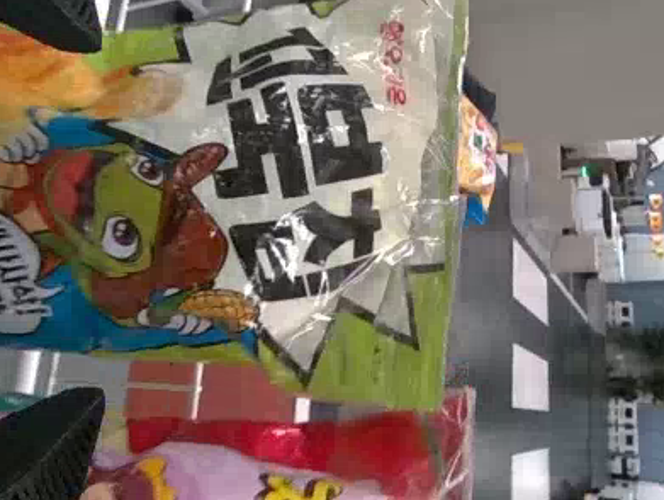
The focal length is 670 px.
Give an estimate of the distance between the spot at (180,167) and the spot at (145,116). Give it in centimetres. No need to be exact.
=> 2 cm
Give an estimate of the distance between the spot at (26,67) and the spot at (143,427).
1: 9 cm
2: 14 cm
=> 2
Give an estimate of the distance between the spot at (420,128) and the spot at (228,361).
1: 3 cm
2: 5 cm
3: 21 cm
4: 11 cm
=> 4
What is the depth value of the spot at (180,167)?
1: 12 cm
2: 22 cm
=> 2
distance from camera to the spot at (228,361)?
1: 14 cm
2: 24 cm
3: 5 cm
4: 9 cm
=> 2
